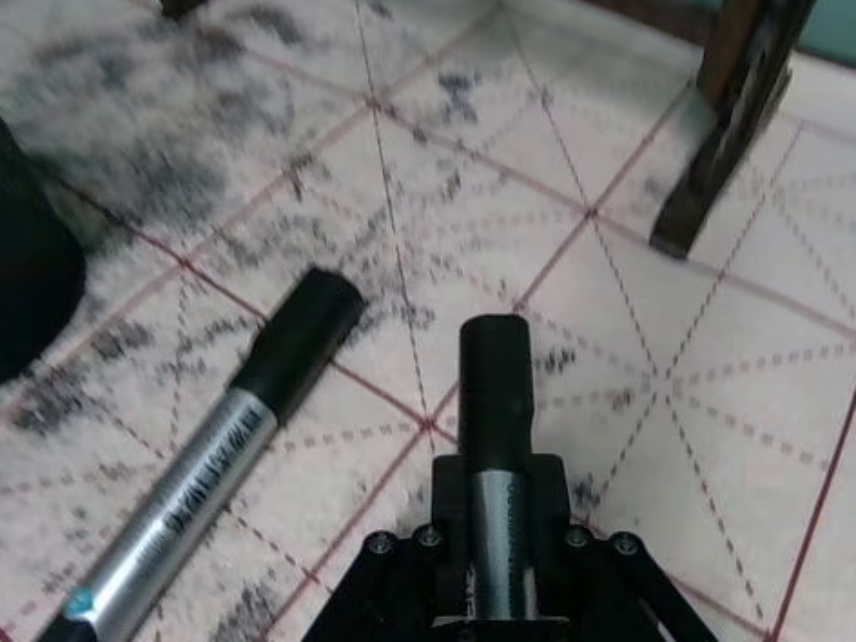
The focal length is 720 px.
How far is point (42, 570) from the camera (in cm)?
17.6
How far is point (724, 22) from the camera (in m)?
0.23
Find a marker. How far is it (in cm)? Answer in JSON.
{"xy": [82, 641], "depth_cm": 15.4}
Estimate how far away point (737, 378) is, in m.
0.22
